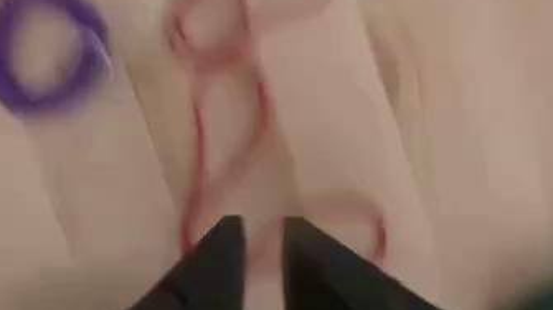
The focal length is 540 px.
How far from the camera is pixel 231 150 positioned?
0.211 meters

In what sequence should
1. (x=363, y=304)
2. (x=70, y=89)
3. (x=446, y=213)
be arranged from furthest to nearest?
1. (x=446, y=213)
2. (x=70, y=89)
3. (x=363, y=304)

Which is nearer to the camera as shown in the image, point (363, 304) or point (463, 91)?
point (363, 304)

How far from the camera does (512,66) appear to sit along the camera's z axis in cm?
21.7

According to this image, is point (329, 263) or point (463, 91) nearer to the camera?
point (329, 263)

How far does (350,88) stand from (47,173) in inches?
4.93

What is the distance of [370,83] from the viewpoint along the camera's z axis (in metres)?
0.213

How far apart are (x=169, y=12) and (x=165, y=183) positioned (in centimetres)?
6.7

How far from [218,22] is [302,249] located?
0.436ft

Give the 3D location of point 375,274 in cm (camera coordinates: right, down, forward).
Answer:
(1.4, 1.8, 8.1)

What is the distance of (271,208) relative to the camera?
0.705 ft

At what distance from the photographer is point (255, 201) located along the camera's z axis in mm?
214

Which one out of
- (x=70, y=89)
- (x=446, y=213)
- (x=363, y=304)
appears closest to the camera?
(x=363, y=304)

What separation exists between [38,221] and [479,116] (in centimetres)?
18.0

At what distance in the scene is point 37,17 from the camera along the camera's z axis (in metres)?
0.197

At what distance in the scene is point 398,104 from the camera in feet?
0.705

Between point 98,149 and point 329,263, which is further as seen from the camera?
point 98,149

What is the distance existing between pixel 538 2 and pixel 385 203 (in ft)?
0.320

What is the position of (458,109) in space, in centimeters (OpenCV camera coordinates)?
(7.0, -1.8, 21.7)

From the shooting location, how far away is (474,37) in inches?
8.45

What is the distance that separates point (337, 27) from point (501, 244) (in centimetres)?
10.9

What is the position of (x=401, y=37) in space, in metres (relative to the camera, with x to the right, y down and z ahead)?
(0.048, -0.046, 0.212)

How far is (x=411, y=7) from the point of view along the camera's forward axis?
211 mm
